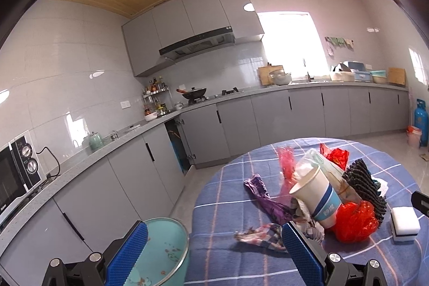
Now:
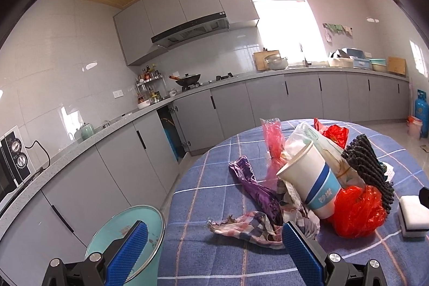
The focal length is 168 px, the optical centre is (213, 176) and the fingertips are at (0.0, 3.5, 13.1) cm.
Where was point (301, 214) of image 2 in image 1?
[310, 224]
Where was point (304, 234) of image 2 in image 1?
[312, 239]
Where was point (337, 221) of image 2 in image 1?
[337, 229]
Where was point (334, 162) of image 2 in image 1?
[336, 182]
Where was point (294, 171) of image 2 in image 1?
[305, 191]
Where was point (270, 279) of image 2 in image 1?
[287, 276]
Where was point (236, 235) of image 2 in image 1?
[258, 243]
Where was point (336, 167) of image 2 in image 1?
[337, 186]
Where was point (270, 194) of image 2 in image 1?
[283, 208]
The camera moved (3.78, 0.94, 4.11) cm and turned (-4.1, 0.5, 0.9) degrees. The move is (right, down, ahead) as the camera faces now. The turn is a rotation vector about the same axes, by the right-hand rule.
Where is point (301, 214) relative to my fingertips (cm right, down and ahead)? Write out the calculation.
Match in image 1: (310, 224)
Lens distortion: too large to triangulate
Depth by eye ≈ 17.3 cm
Right of the camera ≈ 10.3 cm
Down from the camera ≈ 4.4 cm
From the fingertips = (right, down, depth) - fingertips = (10.3, 4.4, 17.3) - (0.0, 3.5, 13.1) = (10.3, 0.9, 4.2) cm
Between the fingers? no
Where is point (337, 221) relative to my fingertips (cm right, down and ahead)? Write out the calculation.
Match in image 1: (337, 229)
Lens distortion: too large to triangulate
Depth by eye ≈ 14.8 cm
Right of the camera ≈ 14.1 cm
Down from the camera ≈ 5.1 cm
From the fingertips = (right, down, depth) - fingertips = (14.1, 5.1, 14.8) - (0.0, 3.5, 13.1) = (14.1, 1.6, 1.7) cm
Between the fingers? no
